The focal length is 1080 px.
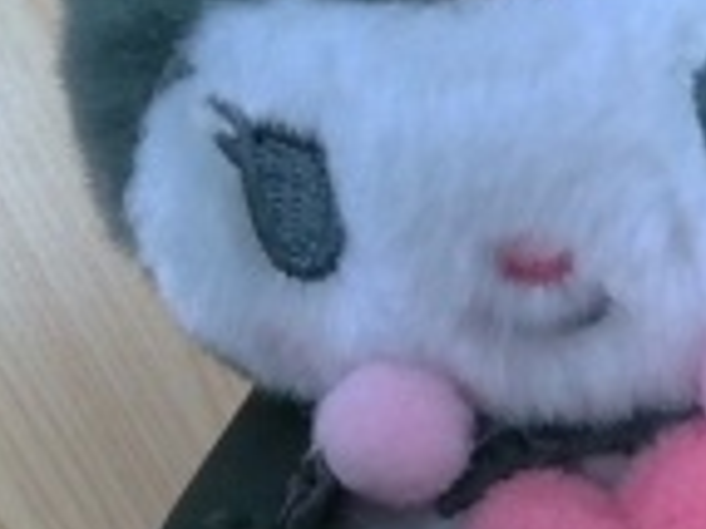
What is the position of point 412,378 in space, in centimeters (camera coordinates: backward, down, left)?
(-7.5, 0.8, -0.4)

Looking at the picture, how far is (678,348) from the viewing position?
0.070 meters

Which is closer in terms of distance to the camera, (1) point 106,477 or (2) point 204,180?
(2) point 204,180

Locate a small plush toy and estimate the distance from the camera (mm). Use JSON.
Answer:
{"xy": [580, 269], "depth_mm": 69}

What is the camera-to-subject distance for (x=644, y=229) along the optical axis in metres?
0.067

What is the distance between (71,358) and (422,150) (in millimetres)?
166

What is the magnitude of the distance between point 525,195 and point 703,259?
1.2 cm

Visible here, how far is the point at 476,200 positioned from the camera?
6.9 centimetres

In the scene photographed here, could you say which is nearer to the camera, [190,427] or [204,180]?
[204,180]

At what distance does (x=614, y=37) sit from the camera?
2.57 inches

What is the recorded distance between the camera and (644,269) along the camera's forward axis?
6.8 centimetres

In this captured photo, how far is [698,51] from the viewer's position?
0.065 meters

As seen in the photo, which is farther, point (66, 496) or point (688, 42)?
point (66, 496)

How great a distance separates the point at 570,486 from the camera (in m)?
0.074

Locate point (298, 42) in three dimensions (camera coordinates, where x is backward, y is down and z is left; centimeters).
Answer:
(-7.1, -1.4, 0.3)

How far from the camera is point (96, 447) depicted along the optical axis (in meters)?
0.222
